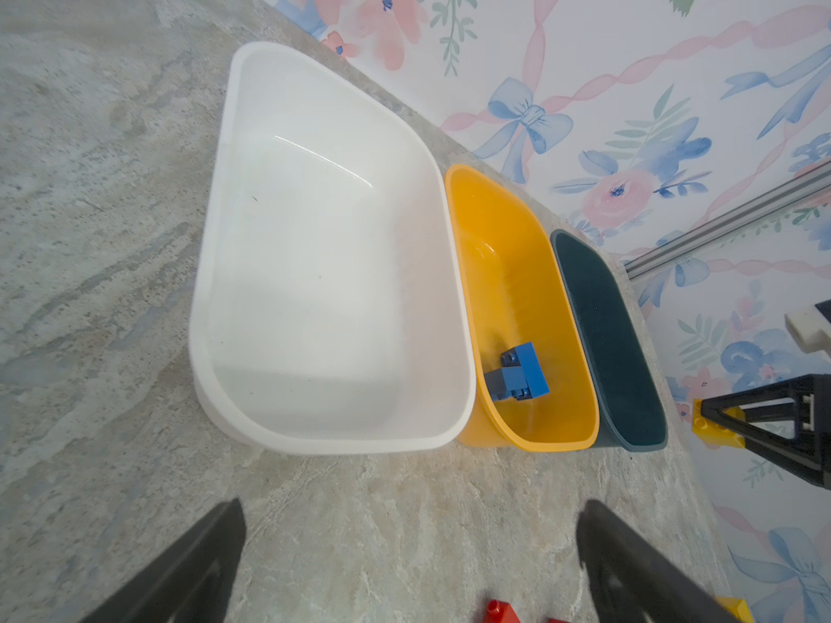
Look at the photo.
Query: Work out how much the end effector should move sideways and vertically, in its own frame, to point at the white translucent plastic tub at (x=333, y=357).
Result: left 0.050 m, down 0.042 m
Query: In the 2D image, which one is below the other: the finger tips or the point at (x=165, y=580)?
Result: the point at (x=165, y=580)
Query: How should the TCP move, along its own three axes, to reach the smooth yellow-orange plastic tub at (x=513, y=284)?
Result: right 0.126 m, down 0.061 m, forward 0.322 m
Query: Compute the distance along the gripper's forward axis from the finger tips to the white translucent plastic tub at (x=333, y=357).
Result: 0.143 m
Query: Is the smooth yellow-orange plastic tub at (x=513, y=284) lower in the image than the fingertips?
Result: no
